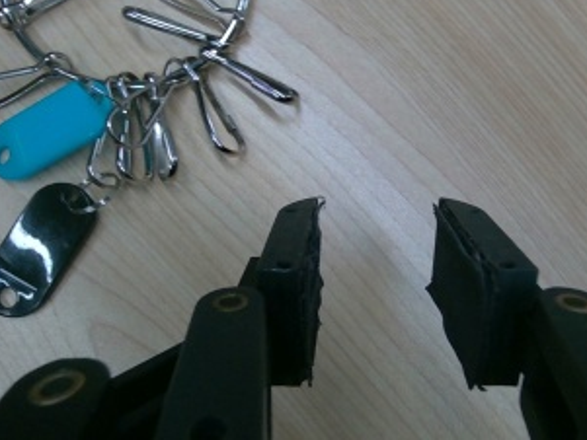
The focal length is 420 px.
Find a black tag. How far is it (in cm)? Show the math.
Pixel: (38, 250)
Opposite edges: (10, 231), (66, 268)
Size in the image = √((66 - 10)² + (268 - 231)²) = 67 px
True size ≈ 2.2 cm
Depth = focal length × true size / size in the image = 420 × 2.2 / 67 = 13.8 cm
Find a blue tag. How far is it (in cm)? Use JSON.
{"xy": [45, 129], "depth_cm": 13.7}
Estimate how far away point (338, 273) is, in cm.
14.4
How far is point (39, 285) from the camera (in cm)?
13.5
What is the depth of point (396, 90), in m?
0.153
